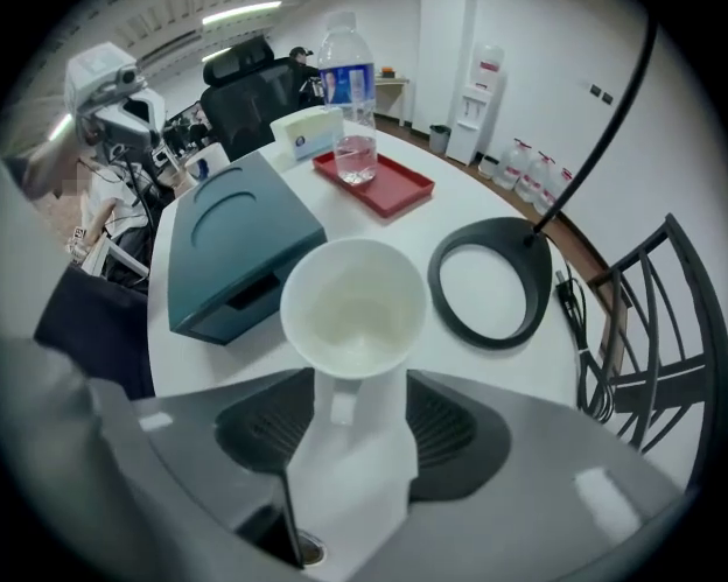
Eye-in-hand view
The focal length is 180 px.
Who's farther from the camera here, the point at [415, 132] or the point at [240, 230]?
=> the point at [415, 132]
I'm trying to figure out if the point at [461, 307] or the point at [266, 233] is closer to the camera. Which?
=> the point at [266, 233]
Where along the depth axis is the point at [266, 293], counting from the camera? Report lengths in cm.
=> approximately 14.5 cm
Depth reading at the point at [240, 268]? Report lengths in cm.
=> approximately 11.2 cm
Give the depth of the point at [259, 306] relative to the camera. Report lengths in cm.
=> approximately 14.9 cm
